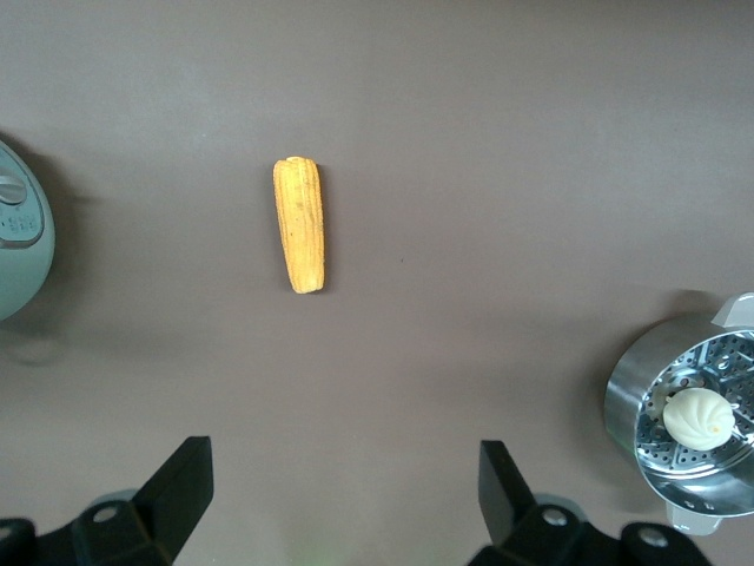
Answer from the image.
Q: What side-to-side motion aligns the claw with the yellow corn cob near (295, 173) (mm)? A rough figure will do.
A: Left: 80 millimetres.
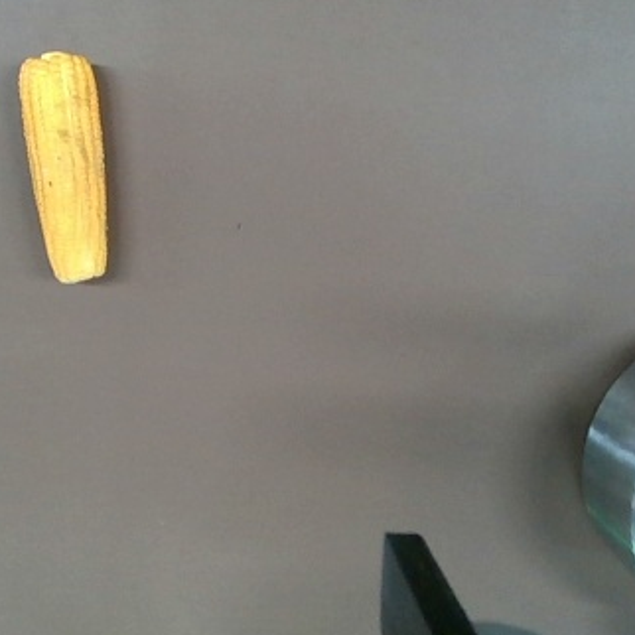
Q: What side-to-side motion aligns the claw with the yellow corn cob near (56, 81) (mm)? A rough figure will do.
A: Left: 90 millimetres.
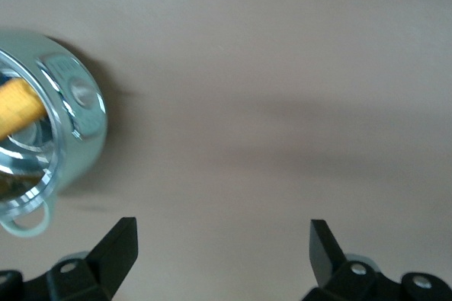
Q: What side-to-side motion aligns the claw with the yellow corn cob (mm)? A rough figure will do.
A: Left: 297 millimetres.
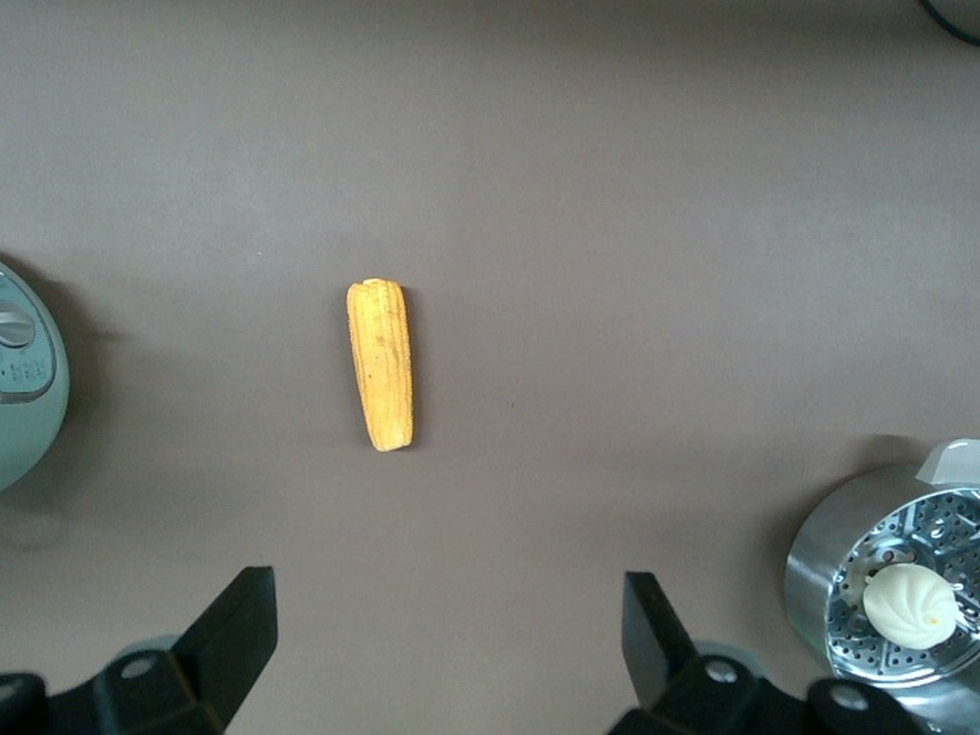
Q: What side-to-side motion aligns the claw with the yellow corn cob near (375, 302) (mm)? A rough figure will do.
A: Left: 89 millimetres.
